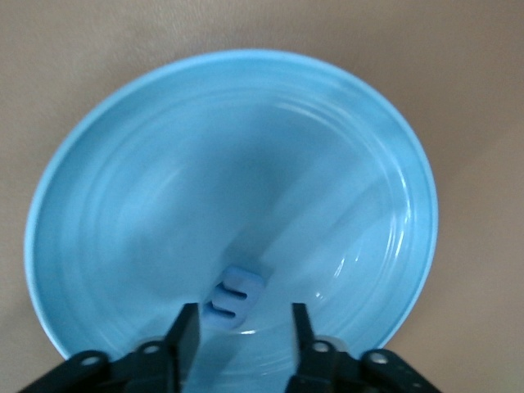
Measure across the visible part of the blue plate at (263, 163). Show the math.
Physical size ~ 18.9 cm
Edges: (28, 221), (436, 221)
Apparent size = 436 - 28 = 408 px
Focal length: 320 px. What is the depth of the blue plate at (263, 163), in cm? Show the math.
Depth = focal length * physical size / apparent size = 320 * 18.9 / 408 = 14.8 cm
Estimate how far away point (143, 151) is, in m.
0.141
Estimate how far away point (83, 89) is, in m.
0.136
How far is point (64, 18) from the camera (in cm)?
12.7
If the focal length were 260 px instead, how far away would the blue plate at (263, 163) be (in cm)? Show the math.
Depth = focal length * physical size / apparent size = 260 * 18.9 / 408 = 12.0 cm
